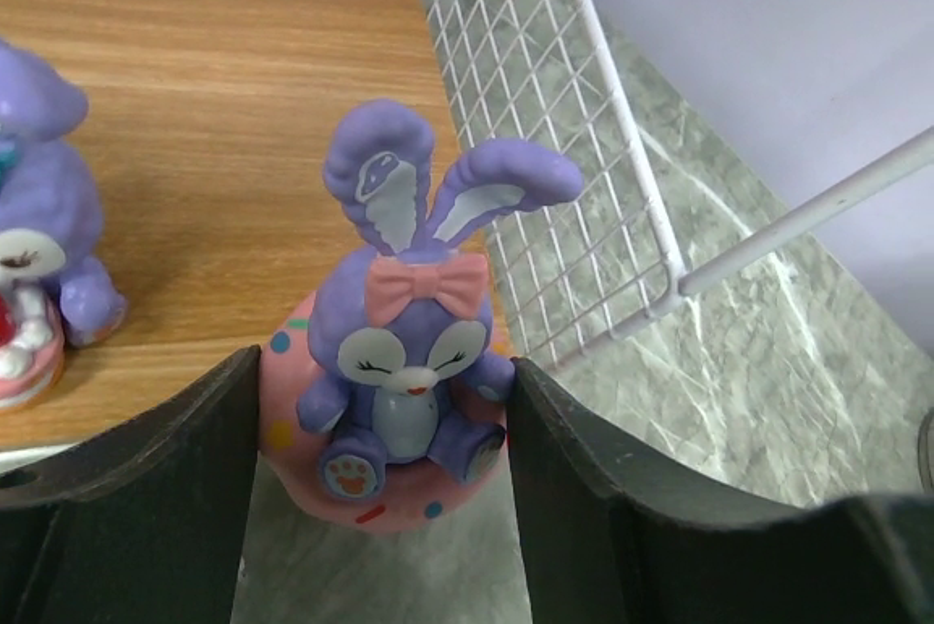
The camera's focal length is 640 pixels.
1. Is the purple bunny at pixel 400,326 less than 70 mm away from the gripper tips or not? Reply YES or NO.
YES
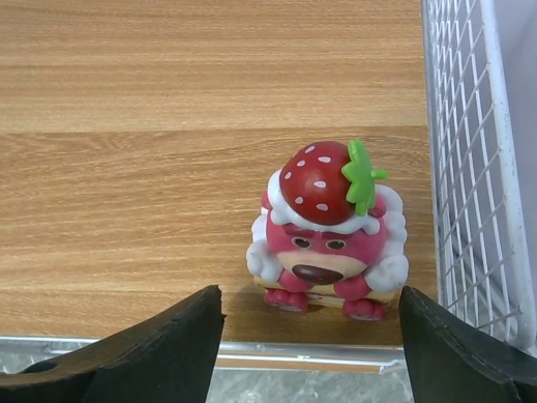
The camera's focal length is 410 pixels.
2. Is the strawberry bear toy at pixel 329,232 less than 110 mm away from the gripper tips or not? Reply YES or NO.
YES
